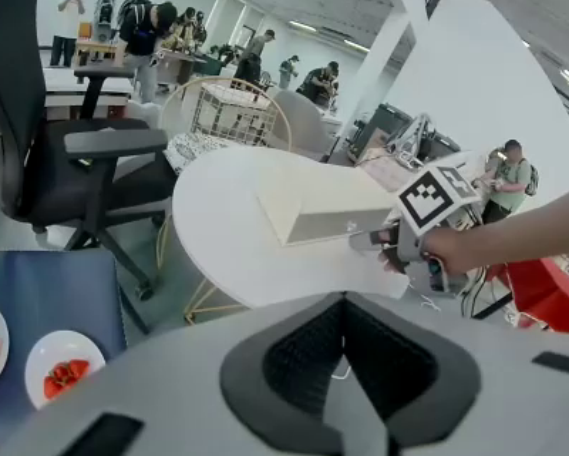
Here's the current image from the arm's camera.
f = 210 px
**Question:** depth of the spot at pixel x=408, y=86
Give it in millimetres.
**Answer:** 2663

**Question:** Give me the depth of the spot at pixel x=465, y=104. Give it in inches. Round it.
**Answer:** 86

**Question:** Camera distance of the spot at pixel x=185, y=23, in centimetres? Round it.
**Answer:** 260

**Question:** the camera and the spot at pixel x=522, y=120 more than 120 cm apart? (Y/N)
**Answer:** Y

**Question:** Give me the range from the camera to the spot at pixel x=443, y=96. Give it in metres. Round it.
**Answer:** 2.37

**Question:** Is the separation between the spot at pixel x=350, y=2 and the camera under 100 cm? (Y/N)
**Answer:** N

